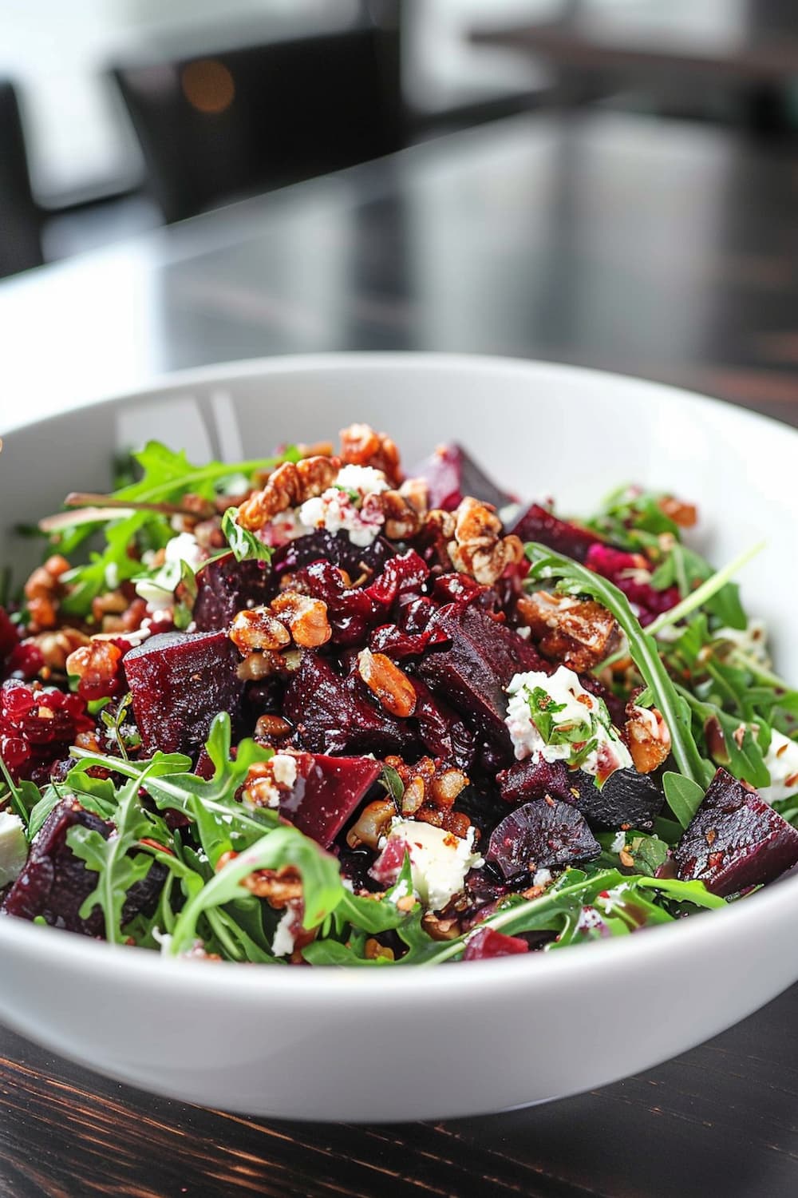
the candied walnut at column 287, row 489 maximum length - 2.4 cm
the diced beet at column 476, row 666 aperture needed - 2.0 cm
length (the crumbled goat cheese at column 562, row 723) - 2.6 cm
